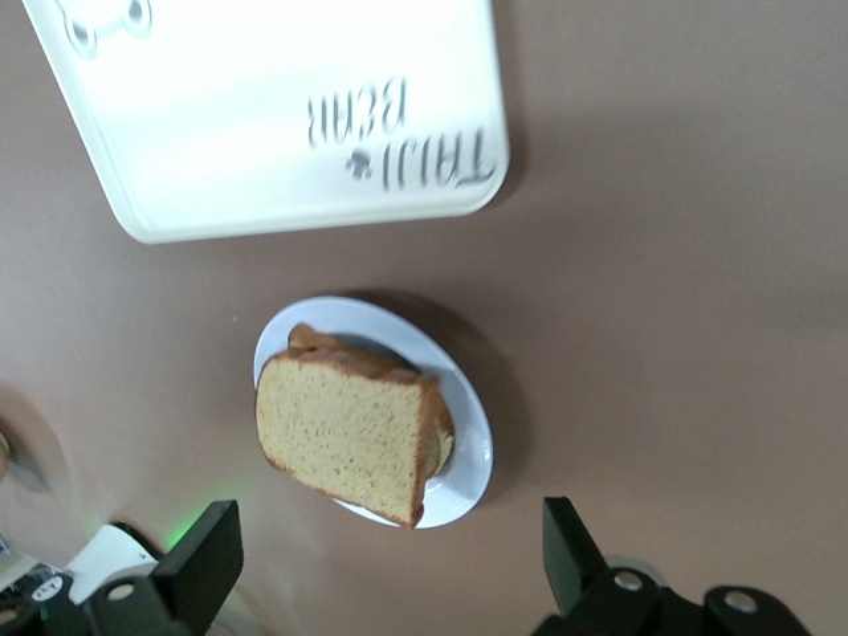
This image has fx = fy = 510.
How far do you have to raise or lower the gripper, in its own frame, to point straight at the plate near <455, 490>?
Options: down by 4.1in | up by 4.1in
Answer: down by 4.1in
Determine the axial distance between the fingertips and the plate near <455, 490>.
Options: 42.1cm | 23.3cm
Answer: 23.3cm
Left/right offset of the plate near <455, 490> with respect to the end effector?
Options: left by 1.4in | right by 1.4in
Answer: right by 1.4in
